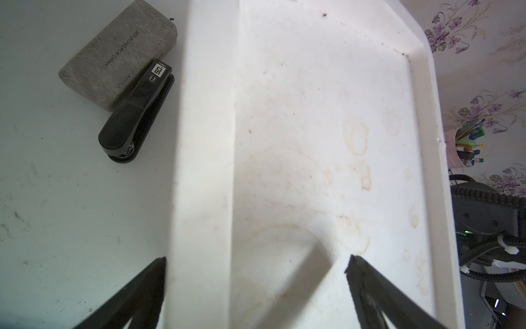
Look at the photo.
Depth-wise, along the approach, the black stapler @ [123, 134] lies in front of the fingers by 155 millimetres.
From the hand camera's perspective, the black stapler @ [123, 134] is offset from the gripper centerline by 15 millimetres up.
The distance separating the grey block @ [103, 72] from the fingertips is 307 millimetres.
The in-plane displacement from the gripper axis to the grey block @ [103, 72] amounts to 211 millimetres left and 77 millimetres up.
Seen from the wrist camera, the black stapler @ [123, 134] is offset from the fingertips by 168 millimetres left.
